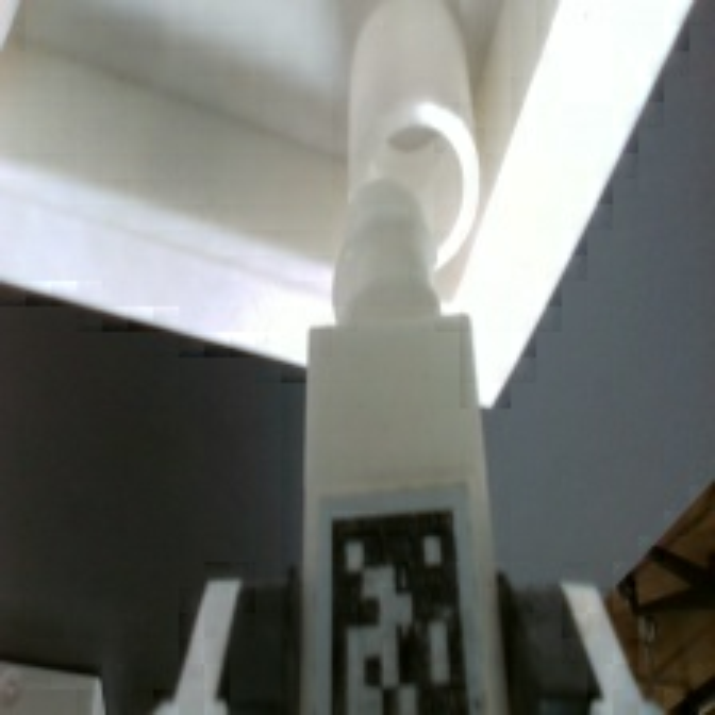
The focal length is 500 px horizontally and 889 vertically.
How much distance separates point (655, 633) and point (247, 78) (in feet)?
7.770

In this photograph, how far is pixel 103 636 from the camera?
1.067 ft

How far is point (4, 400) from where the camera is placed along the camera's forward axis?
0.690 ft

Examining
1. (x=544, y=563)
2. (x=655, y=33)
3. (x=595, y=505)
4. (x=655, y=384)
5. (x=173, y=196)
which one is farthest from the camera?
(x=544, y=563)

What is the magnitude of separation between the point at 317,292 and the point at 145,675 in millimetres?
295

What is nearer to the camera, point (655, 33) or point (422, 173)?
point (655, 33)

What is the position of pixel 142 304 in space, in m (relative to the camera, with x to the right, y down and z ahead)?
(-0.061, -0.007, 0.141)

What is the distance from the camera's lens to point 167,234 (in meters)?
0.130

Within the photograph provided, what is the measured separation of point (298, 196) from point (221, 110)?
1.04 inches

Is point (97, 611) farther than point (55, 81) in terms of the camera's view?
Yes

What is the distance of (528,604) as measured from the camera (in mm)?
75

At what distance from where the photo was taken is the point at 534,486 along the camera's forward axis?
0.804 feet

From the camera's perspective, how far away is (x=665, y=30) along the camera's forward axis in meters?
0.105

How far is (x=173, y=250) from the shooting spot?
0.132 metres

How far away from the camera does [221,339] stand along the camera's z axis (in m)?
0.147

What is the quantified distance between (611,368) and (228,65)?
0.524 ft

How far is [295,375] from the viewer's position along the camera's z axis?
20.5 cm

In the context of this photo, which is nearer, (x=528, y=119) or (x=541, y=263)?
(x=528, y=119)

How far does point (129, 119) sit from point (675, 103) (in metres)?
0.154

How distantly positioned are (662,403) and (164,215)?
7.91 inches

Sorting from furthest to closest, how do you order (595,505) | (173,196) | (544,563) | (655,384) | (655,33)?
(544,563) → (595,505) → (655,384) → (173,196) → (655,33)

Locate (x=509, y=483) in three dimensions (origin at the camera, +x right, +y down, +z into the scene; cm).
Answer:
(7.1, 3.6, 24.4)

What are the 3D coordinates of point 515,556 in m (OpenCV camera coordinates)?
(0.085, 0.064, 0.280)
